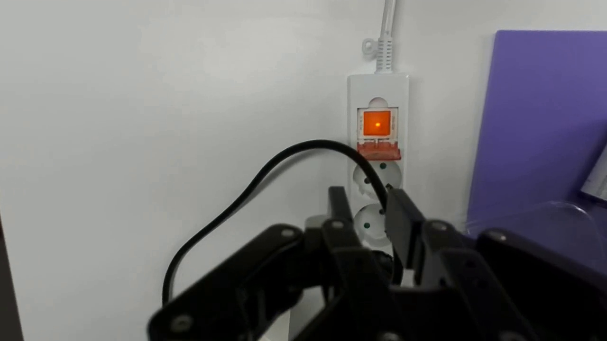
Estimate the red-orange switch near (376, 119)'s real width, not how big it looks in the image. Measure in inches. Format: JSON

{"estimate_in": 0.8}

how far away is the red-orange switch near (376, 119) from the camera in this shot
Measure in inches. Format: JSON

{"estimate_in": 11.1}

